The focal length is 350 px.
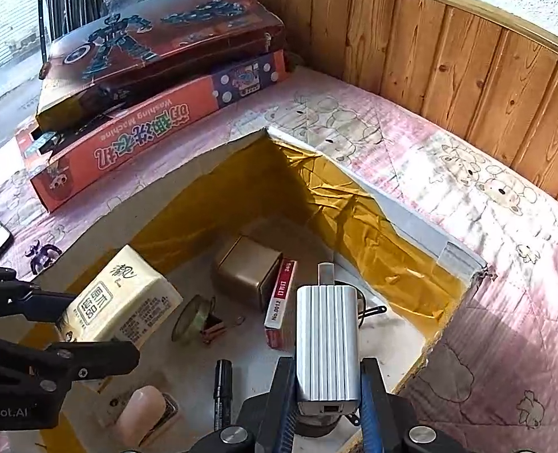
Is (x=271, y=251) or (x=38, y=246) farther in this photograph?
(x=38, y=246)

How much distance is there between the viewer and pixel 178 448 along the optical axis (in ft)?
0.76

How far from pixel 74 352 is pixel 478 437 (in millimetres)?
300

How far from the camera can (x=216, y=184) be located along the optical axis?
309 mm

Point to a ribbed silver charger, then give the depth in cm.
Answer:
[328,347], 10.9 cm

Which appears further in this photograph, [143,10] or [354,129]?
[143,10]

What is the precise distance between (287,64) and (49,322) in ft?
1.93

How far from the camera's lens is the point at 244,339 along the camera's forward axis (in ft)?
0.97

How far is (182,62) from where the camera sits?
0.51m

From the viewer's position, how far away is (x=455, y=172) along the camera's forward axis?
44.7 centimetres

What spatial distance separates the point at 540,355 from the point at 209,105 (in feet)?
1.86

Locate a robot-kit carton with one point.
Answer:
(161, 39)

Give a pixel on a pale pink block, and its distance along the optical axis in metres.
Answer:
(141, 416), 0.219 metres

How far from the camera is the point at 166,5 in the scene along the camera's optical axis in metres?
0.62

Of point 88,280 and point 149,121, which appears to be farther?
point 149,121

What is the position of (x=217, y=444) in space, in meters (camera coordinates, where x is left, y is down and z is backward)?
(0.016, 0.050, -0.070)

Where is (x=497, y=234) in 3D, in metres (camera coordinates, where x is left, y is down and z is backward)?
(-0.262, 0.003, -0.366)

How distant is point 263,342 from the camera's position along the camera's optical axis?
293mm

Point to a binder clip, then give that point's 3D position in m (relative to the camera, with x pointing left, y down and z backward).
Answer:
[215,327], at (0.054, 0.082, -0.280)

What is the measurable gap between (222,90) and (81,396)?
48.0 centimetres

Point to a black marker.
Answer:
[222, 393]

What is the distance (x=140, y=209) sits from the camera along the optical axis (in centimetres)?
26.3
